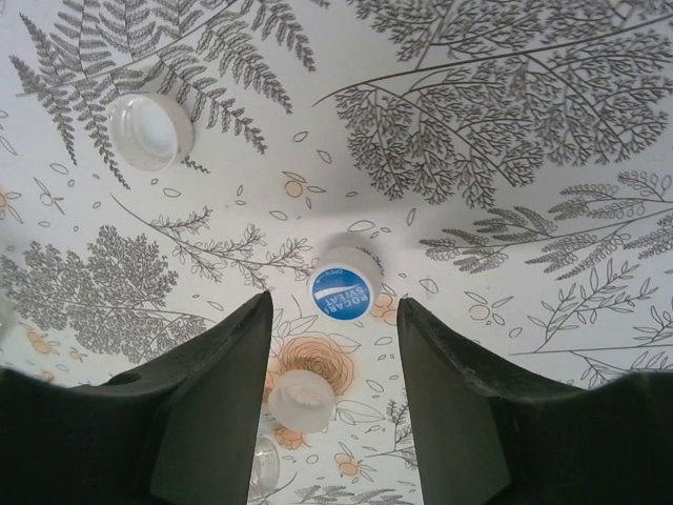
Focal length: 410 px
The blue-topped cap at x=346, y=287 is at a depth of seventeen centimetres.
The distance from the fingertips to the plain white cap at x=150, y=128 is eleven centimetres.
